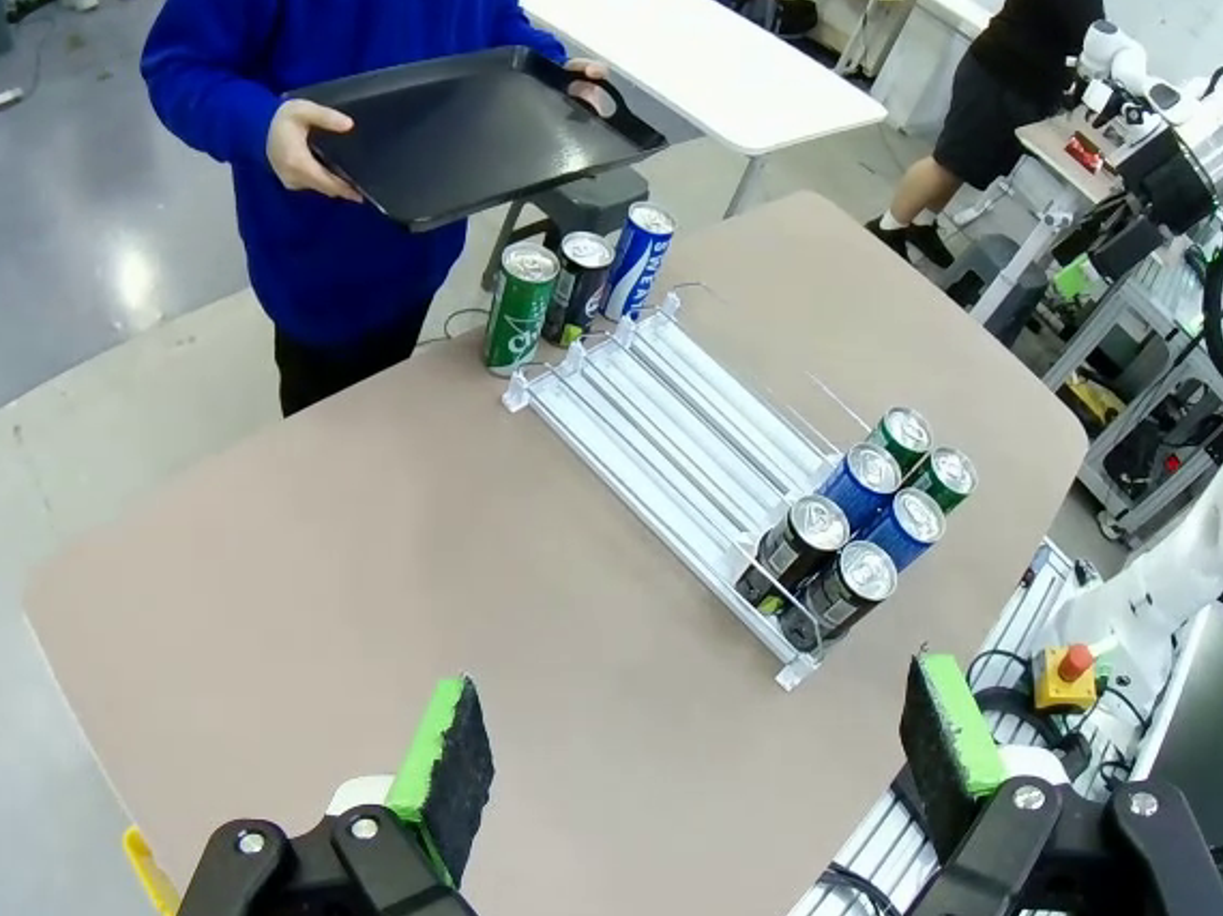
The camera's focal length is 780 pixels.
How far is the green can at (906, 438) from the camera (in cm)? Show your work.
Actual span ~ 5.0 cm
Edge pixels: (884, 418), (925, 456)
Span in pixels = sqrt((925 - 884)**2 + (456 - 418)**2) = 56 px
Distance from the camera = focal length * actual span / span in pixels = 780 * 5.0 / 56 = 69.6 cm
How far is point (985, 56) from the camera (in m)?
1.93
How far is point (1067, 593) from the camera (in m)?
1.03
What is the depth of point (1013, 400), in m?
1.02
